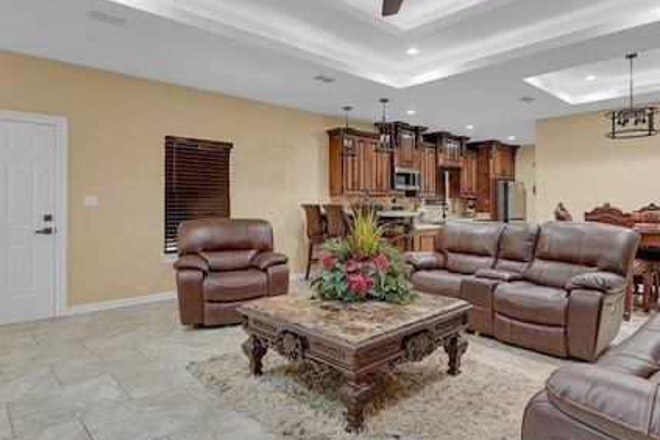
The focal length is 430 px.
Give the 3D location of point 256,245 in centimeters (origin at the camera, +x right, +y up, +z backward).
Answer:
(-80, -27, -492)

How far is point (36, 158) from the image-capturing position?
4.69 metres

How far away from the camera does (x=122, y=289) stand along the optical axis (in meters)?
5.28

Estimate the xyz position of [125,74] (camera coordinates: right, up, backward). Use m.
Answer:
(-2.36, 1.73, -5.16)

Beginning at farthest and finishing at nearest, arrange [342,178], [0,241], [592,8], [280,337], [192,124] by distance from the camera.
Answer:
1. [342,178]
2. [192,124]
3. [0,241]
4. [592,8]
5. [280,337]

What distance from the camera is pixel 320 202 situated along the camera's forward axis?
7.23m

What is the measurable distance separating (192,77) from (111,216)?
187cm

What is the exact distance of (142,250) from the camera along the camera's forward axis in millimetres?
5428

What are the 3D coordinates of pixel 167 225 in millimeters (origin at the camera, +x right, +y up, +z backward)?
(-2024, -48, -5660)

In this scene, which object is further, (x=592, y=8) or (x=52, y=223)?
(x=52, y=223)

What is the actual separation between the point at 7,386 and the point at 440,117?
253 inches

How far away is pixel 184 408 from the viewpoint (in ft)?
8.92

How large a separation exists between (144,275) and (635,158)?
6963 mm

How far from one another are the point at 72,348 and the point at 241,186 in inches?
118

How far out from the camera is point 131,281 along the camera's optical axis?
5346mm

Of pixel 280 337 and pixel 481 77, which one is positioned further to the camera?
pixel 481 77

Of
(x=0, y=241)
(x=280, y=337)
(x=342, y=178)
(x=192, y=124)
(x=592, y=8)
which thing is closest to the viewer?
(x=280, y=337)

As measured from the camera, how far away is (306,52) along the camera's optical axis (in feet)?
14.3

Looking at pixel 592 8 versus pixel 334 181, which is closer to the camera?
pixel 592 8

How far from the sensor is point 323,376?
3000 mm

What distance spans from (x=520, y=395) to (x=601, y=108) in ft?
17.6

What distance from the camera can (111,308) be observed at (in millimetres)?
5152

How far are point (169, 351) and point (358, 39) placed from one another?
3464 millimetres
